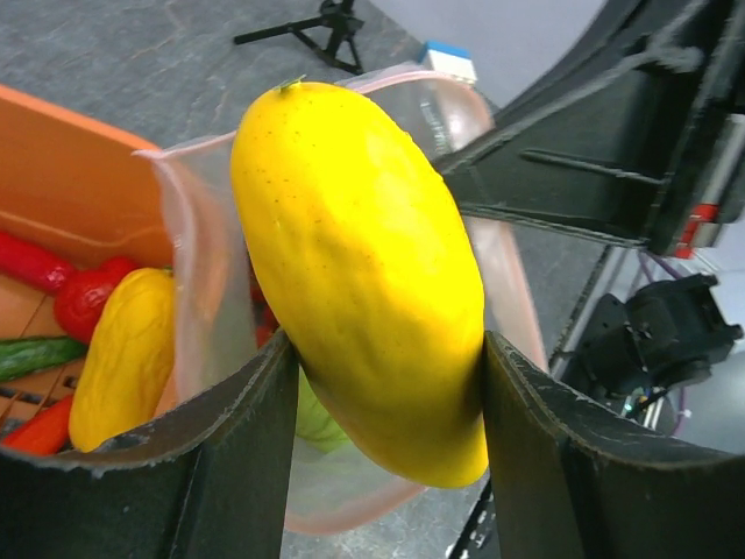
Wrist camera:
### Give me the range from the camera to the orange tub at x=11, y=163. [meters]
The depth is 0.280 m.

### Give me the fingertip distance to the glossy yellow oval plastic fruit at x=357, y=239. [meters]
approx 0.055 m

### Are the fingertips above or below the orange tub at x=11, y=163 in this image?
In the image, the fingertips are below the orange tub at x=11, y=163.

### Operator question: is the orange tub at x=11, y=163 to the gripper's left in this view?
yes

